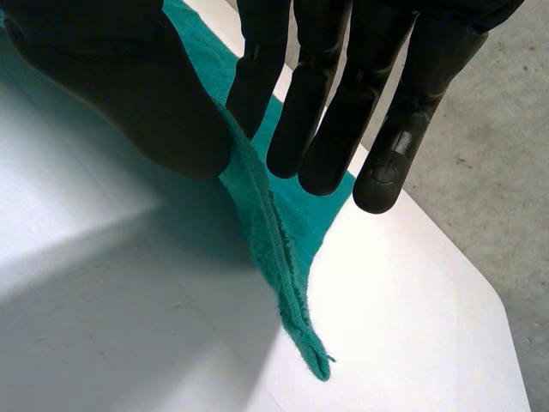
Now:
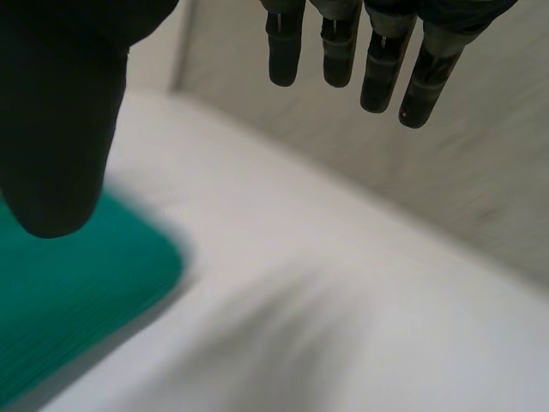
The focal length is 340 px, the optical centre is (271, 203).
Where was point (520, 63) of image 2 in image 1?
out of view
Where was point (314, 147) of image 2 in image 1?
out of view
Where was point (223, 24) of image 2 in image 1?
out of view
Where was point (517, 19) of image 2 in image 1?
out of view
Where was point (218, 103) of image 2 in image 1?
out of view
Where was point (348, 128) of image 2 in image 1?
out of view
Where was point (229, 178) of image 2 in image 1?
out of view
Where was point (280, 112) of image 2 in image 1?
out of view
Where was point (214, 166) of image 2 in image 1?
out of view
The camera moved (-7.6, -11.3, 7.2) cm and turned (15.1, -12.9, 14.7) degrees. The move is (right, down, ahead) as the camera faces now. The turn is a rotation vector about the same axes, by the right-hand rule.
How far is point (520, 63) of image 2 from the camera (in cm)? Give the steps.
In image 1: out of view, so can't triangulate
Estimated depth ≈ 49.1 cm
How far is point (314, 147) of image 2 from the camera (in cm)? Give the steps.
In image 1: out of view, so can't triangulate
Estimated depth ≈ 71.1 cm
